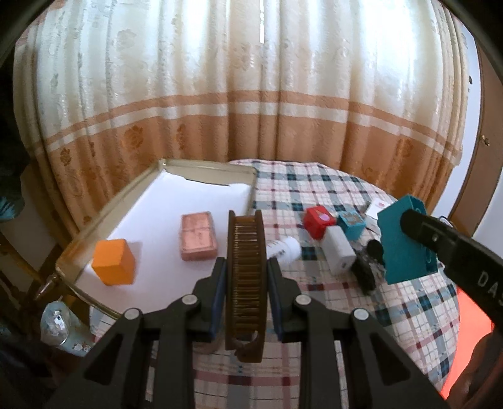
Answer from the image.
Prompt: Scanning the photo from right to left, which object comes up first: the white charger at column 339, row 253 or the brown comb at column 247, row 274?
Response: The white charger.

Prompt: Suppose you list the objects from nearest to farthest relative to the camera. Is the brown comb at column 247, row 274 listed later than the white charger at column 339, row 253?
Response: No.

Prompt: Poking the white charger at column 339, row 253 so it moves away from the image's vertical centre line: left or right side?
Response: Left.

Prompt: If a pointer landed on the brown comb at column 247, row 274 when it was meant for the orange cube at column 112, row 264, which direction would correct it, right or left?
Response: Left.

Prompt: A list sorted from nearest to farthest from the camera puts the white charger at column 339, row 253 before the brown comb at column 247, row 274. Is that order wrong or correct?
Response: Wrong.

